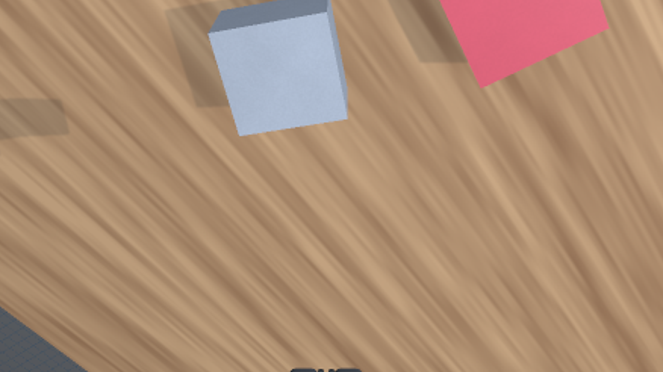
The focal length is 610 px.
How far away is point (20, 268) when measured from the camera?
0.904 feet

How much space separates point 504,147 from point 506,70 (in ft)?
0.159

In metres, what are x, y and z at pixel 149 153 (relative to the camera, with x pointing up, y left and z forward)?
(0.013, 0.073, 0.241)

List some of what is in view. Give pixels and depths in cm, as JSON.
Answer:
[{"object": "block", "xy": [280, 64], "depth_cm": 19.4}]

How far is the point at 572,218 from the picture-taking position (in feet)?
0.832

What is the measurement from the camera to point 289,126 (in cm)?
20.6

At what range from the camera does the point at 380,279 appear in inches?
10.80

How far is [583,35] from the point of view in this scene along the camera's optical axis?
18.7 centimetres

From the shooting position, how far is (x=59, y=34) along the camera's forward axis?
21.4 cm

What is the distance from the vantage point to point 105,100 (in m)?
0.228

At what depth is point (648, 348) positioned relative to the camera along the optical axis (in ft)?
0.967

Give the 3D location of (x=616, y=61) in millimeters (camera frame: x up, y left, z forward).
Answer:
(45, -102, 215)
